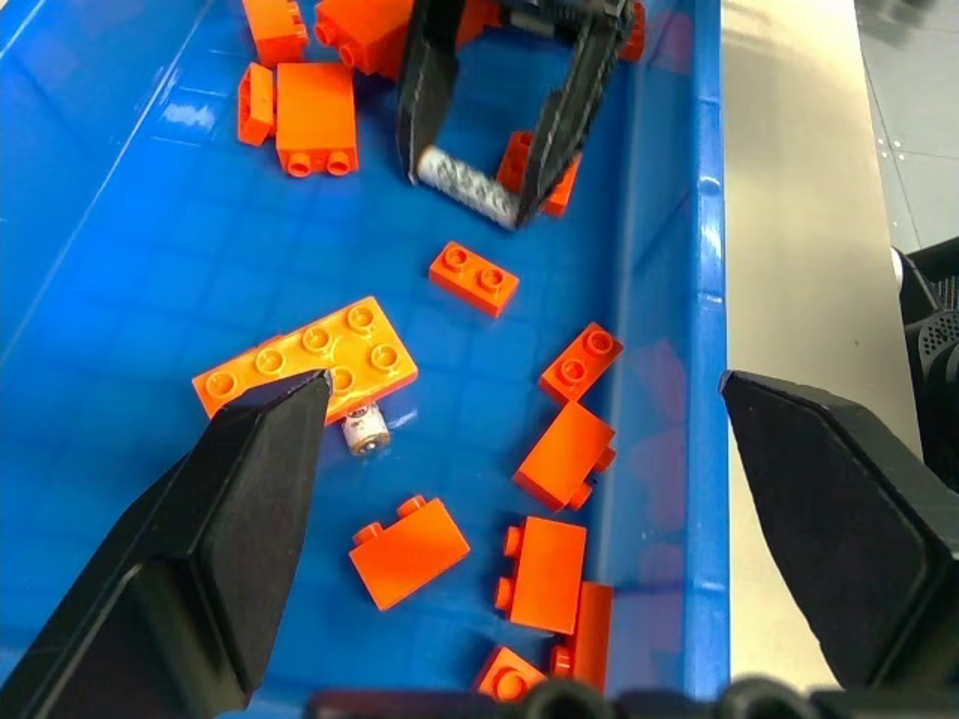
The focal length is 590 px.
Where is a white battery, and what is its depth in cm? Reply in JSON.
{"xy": [441, 171], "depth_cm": 21.6}
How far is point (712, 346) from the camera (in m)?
0.151
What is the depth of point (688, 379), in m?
0.148
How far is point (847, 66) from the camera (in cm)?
29.2
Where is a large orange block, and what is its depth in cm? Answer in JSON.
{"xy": [537, 598], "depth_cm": 16.0}
